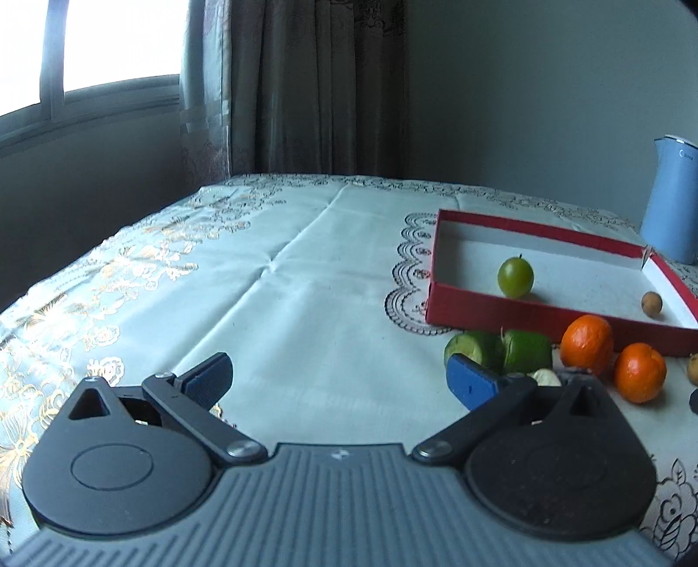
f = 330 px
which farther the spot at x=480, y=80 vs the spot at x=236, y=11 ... spot at x=480, y=80
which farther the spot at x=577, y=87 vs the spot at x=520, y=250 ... spot at x=577, y=87
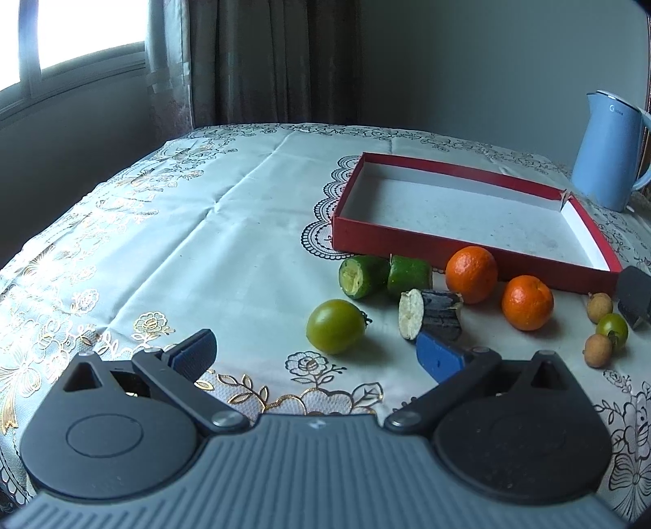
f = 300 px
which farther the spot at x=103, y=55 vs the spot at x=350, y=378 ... spot at x=103, y=55
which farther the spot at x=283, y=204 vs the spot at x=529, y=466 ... spot at x=283, y=204
